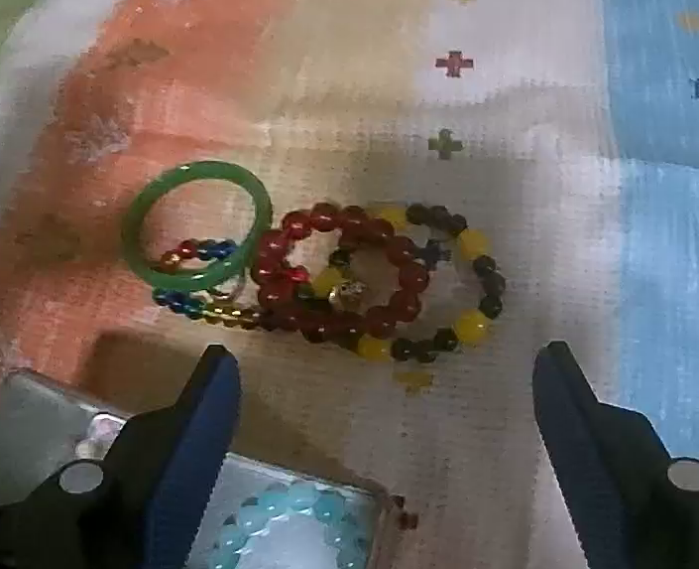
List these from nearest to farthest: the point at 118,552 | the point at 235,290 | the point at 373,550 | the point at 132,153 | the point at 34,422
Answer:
the point at 118,552
the point at 373,550
the point at 34,422
the point at 235,290
the point at 132,153

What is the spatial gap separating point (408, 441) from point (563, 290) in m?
0.089

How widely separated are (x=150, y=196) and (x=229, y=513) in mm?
157

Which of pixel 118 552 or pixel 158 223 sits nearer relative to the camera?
pixel 118 552

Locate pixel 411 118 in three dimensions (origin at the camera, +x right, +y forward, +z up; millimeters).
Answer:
(30, 290, 81)

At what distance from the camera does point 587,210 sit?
0.839 ft

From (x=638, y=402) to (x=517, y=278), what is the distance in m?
0.073

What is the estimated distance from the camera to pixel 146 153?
0.303 meters

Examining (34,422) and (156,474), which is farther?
(34,422)

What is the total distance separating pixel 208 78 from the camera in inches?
12.55

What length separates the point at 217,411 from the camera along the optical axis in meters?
0.111

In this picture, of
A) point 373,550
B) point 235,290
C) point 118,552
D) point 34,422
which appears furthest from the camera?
point 235,290

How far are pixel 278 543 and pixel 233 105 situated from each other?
21.6 cm

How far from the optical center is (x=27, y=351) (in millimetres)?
259

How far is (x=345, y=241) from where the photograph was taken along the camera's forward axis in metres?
0.269

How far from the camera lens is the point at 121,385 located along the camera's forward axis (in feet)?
0.831

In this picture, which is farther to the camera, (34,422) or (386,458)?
(386,458)

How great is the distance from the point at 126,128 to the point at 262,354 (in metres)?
0.152

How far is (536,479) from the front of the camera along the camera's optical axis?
0.708 feet

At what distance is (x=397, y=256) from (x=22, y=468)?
17.6 cm

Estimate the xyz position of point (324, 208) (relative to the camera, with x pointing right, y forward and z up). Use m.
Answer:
(-0.011, 0.273, 0.034)

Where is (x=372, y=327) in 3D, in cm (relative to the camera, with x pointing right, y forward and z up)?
(0.9, 25.0, -1.8)

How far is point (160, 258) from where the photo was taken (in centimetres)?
27.7
